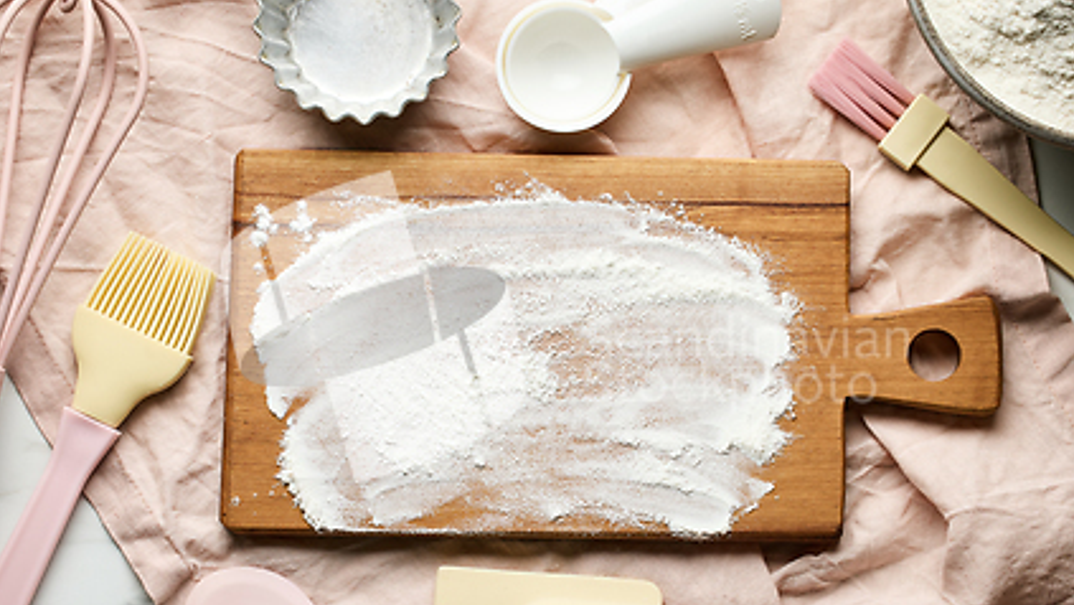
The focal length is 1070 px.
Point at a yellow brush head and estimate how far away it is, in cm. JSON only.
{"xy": [138, 329], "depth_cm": 39.4}
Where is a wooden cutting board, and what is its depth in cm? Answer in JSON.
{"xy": [717, 204], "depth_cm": 40.1}
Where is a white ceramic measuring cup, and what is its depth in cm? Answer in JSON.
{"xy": [608, 47], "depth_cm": 40.0}
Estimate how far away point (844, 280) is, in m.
0.400
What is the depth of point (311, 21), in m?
0.405
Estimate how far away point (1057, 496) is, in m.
0.393
